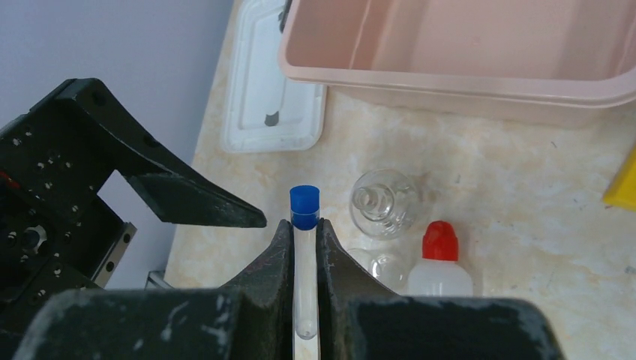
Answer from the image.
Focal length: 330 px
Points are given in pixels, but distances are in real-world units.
Distance from pixel (370, 94) to pixel (433, 146)? Tell me briefly.
The 3D distance between pixel (433, 146) and pixel (370, 94) comes to 9.5 cm.

in the picture how much farther away pixel (368, 93) is than pixel (326, 263)
Use a full sentence.
Taking pixel (326, 263) as the reference, pixel (368, 93) is farther away by 25.4 cm.

Which has the larger depth value, pixel (370, 94) or pixel (271, 82)? Use a full sentence.
Of pixel (370, 94) and pixel (271, 82), the one farther from the camera is pixel (271, 82).

Pixel (393, 110) closer than pixel (616, 116)? (yes/no)
no

